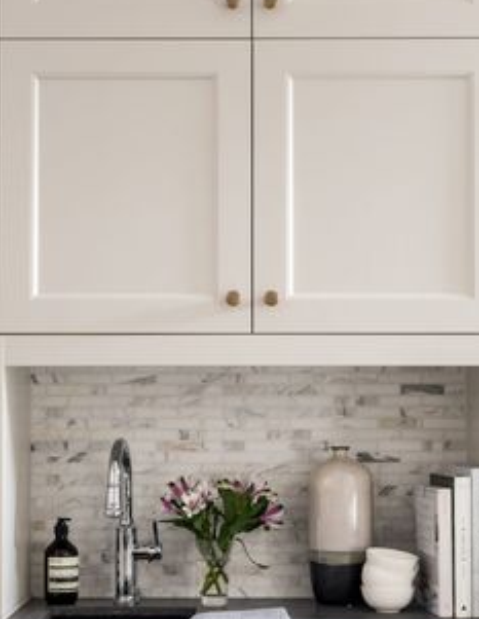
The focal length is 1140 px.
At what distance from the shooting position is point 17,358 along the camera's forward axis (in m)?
2.42

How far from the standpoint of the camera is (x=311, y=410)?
2.77 meters

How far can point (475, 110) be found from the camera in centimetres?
242

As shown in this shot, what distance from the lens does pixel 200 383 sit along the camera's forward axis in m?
2.78

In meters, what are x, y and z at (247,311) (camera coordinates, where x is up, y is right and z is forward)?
(0.00, 0.02, 2.43)

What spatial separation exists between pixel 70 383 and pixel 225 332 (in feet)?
1.76

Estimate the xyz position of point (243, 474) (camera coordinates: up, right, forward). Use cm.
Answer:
(-40, 1, 277)

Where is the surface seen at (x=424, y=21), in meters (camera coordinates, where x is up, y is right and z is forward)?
(0.61, 0.39, 2.43)

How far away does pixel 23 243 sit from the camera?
2426 millimetres

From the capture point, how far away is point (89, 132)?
245cm

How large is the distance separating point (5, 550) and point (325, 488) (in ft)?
2.37

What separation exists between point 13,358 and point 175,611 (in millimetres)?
705

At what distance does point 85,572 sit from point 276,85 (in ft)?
4.10

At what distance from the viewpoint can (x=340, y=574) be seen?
2585mm

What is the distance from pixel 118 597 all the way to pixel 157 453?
1.15 feet

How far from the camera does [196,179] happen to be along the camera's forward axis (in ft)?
8.03

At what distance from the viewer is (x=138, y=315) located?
2.43 m

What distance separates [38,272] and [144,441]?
0.56 m
